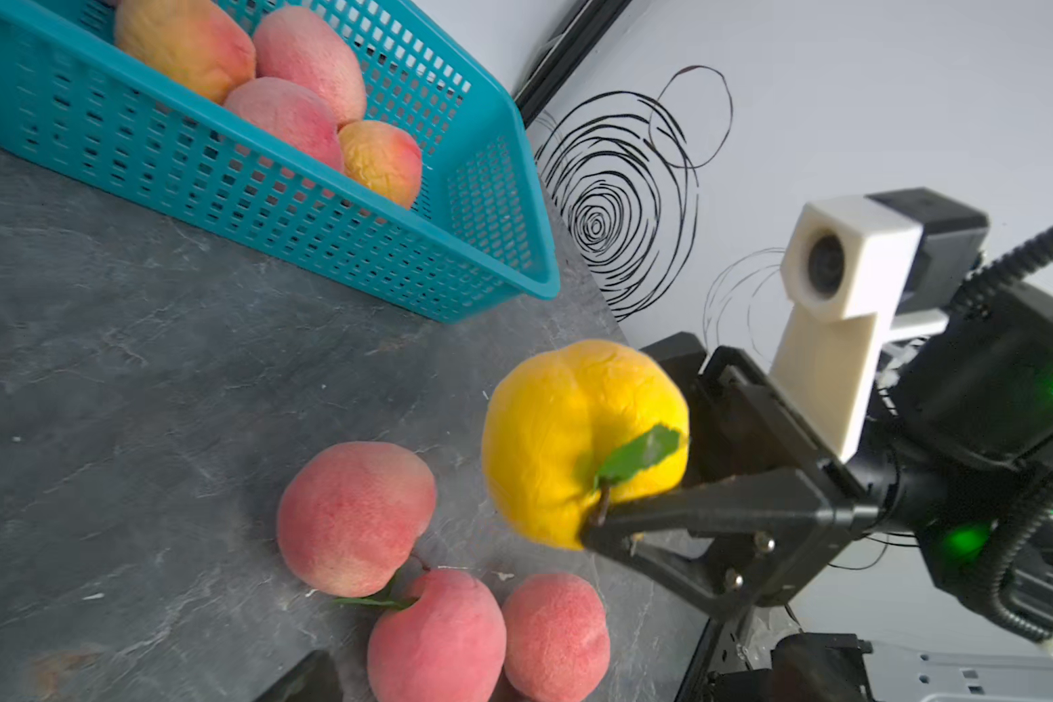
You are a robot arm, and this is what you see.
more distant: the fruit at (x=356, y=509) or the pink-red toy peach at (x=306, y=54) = the pink-red toy peach
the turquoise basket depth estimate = 207 mm
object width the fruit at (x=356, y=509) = 67 mm
